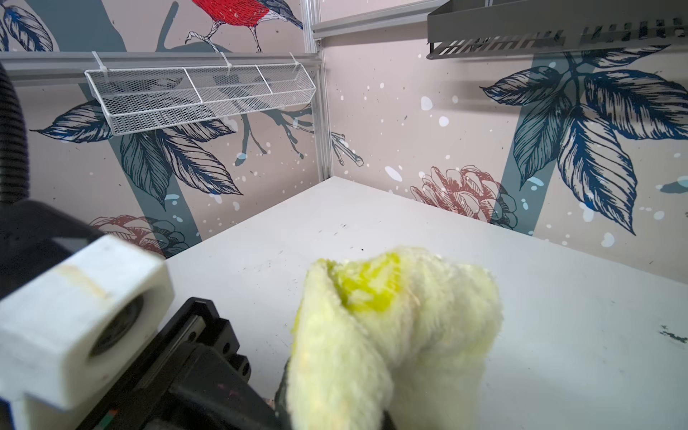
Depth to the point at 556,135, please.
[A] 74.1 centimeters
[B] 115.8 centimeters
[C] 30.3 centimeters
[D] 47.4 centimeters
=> [D] 47.4 centimeters
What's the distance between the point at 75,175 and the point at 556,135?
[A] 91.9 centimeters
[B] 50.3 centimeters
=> [A] 91.9 centimeters
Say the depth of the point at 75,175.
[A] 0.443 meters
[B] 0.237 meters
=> [A] 0.443 meters
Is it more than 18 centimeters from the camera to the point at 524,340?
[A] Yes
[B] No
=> [A] Yes
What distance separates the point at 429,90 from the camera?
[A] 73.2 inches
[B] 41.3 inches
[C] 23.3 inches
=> [C] 23.3 inches
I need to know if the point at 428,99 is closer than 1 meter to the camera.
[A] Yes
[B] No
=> [A] Yes
